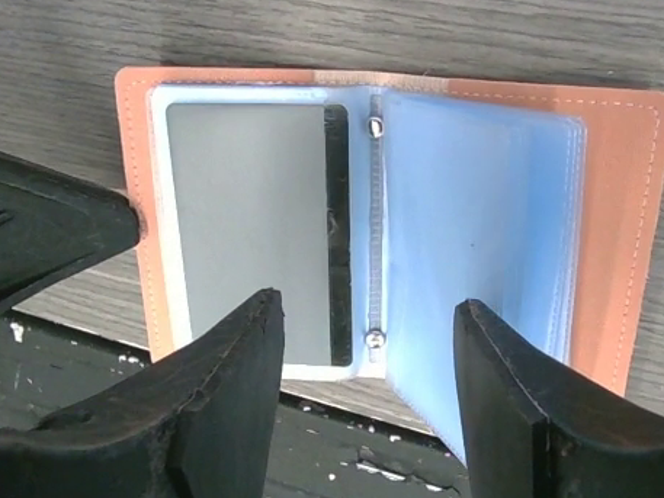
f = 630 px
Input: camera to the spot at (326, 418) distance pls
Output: Close to 9.5 in.
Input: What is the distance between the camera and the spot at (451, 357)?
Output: The depth is 7.1 in.
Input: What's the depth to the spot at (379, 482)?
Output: The depth is 9.5 in.
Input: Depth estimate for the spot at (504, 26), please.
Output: 6.7 in from the camera.
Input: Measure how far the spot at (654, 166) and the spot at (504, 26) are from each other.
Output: Looks like 2.2 in.
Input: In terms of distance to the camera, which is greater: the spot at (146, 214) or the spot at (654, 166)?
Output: My answer is the spot at (146, 214).
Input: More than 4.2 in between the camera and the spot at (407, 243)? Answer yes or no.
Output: yes
